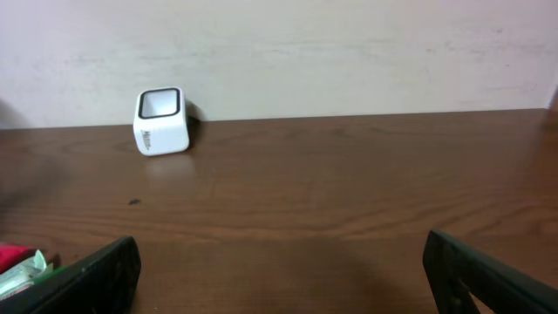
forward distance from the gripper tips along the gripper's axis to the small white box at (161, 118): 0.38 m.
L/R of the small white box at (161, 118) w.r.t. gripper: Left.
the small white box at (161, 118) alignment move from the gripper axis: Left: 0.19 m, down: 0.07 m.
